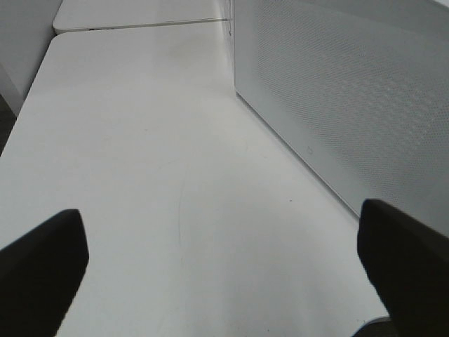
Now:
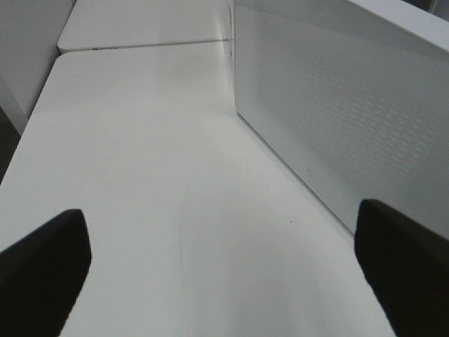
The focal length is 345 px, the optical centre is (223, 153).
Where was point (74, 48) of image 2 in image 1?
[71, 29]
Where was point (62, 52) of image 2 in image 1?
[57, 32]
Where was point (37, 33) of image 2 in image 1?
[32, 13]
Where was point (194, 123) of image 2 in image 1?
[193, 104]
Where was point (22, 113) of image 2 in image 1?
[18, 94]
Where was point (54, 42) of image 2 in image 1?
[49, 22]
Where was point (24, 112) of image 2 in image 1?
[20, 93]
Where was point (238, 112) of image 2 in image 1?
[237, 92]
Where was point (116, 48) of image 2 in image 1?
[112, 28]
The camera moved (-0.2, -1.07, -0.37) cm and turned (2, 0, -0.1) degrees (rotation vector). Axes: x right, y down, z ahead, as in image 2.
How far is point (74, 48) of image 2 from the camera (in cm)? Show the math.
Same point in image 1: (71, 29)
Lens distortion: small
Corrected for the turn = (71, 29) rotated by (-2, 0, 0.1) degrees = (73, 42)
Parallax in y = 42 − 48 = -6 px, too small to triangulate
Depth ≈ 70.8 cm
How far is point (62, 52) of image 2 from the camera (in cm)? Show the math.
Same point in image 1: (57, 32)
Lens distortion: small
Corrected for the turn = (57, 32) rotated by (-2, 0, 0.1) degrees = (59, 45)
Parallax in y = 45 − 52 = -7 px, too small to triangulate
Depth ≈ 71.4 cm
